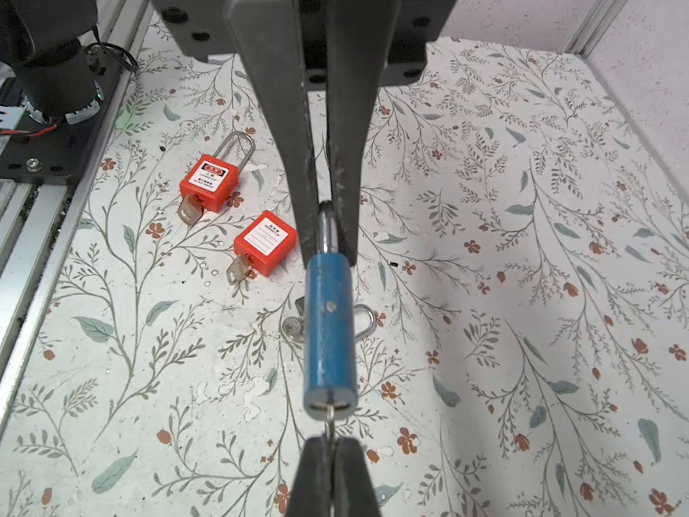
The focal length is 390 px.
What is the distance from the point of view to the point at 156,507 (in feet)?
0.838

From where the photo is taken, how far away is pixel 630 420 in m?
0.350

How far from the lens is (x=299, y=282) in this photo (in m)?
0.356

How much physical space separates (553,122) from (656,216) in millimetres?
173

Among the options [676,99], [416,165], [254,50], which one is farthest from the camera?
[676,99]

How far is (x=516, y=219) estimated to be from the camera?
17.65 inches

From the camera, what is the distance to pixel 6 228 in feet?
1.078

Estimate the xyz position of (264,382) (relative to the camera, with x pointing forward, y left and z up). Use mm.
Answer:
(306, 61, -88)

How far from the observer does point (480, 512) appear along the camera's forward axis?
0.954 ft

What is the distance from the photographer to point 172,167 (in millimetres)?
395

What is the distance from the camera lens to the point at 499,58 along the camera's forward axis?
0.632 m

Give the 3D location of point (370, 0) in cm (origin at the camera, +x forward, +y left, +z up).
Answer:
(10.9, -0.7, 6.9)

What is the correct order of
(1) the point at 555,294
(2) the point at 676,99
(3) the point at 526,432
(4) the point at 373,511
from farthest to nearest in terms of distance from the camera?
(2) the point at 676,99 → (1) the point at 555,294 → (3) the point at 526,432 → (4) the point at 373,511

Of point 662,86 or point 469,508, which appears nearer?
point 469,508

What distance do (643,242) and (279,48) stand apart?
0.514 m

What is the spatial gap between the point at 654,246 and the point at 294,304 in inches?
16.77

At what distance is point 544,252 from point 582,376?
4.91 inches

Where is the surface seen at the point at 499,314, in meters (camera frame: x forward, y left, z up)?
(0.379, -0.145, -0.048)

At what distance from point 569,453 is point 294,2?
0.358 metres

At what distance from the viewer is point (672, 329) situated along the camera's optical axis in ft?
1.344

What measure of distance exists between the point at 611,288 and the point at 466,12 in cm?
50.8

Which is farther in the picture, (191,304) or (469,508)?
(191,304)

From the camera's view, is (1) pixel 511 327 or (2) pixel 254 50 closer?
(2) pixel 254 50
